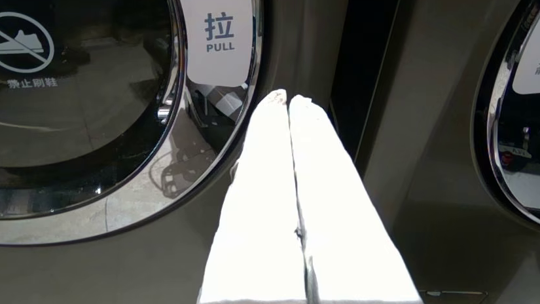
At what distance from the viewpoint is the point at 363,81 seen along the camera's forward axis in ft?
1.382

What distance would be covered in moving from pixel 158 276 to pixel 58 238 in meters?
0.152

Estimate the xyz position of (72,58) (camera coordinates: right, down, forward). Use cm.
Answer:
(-16.1, -7.6, 33.9)

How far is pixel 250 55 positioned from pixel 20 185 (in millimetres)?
298

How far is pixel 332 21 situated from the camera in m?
0.346

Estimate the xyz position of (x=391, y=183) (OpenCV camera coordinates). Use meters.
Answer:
(0.132, 0.034, 0.476)

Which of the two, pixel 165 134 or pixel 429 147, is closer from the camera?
pixel 165 134

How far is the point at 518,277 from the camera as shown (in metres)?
0.618

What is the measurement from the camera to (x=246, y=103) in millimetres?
375

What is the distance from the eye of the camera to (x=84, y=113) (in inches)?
15.07

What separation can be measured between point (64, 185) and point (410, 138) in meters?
0.359

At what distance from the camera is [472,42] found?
0.342 meters

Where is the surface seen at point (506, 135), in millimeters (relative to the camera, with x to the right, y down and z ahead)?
(218, -15, 405)

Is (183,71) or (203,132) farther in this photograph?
(203,132)

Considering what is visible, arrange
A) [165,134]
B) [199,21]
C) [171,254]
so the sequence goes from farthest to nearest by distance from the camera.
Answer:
1. [171,254]
2. [165,134]
3. [199,21]

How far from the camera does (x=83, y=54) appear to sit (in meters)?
0.336

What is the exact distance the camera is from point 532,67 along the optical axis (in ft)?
1.153

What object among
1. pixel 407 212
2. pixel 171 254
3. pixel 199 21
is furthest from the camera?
pixel 171 254

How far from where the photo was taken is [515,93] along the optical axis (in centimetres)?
37.1

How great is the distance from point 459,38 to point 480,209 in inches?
9.17

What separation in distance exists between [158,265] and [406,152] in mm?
344

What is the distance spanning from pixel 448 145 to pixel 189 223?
29.3 centimetres

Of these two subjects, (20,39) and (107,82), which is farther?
(107,82)
